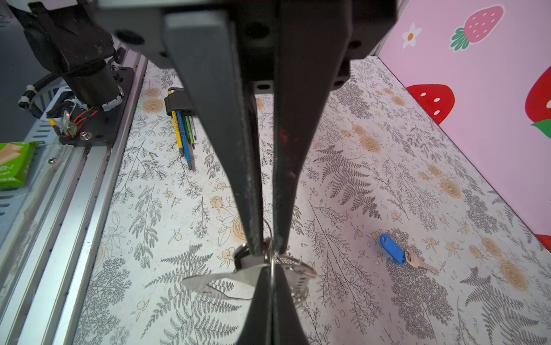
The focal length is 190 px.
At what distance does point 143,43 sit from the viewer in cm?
6.3

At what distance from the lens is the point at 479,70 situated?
0.447 metres

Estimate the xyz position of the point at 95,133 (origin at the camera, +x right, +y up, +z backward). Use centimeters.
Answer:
(-28.5, 5.1, -31.1)

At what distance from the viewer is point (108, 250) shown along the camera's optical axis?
0.776ft

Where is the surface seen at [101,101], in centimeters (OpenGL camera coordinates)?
(-28.8, 10.4, -32.5)

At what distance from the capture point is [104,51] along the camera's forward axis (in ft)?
0.956

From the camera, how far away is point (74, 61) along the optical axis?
0.263 m

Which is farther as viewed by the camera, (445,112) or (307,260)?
(445,112)

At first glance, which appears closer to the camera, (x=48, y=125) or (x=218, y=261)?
(x=218, y=261)

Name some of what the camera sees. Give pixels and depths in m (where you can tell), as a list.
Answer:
- blue tag (399, 251): 0.288 m
- silvery key (220, 279)

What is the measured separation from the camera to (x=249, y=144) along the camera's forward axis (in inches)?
2.49

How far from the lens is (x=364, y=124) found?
45.7 cm

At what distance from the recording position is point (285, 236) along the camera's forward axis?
0.254 ft

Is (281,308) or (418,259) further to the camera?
(418,259)

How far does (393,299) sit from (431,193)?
0.716ft

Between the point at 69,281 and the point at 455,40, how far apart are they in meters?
0.851

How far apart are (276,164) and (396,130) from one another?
19.80 inches

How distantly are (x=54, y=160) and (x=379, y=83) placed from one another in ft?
2.436
